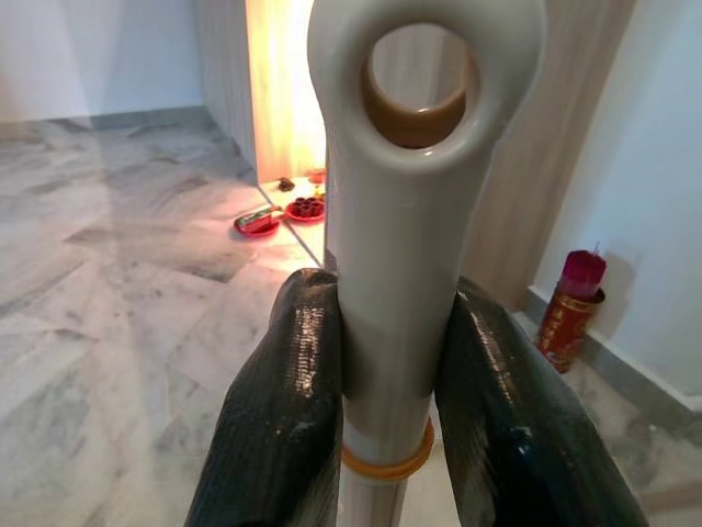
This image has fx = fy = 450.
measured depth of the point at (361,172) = 0.061 m
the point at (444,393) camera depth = 0.080 m
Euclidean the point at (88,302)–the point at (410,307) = 1.331 m
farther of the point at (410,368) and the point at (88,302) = the point at (88,302)
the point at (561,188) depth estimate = 1.031 m
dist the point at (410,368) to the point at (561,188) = 1.074 m
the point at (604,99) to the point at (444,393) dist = 1.036 m
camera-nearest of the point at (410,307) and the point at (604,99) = the point at (410,307)
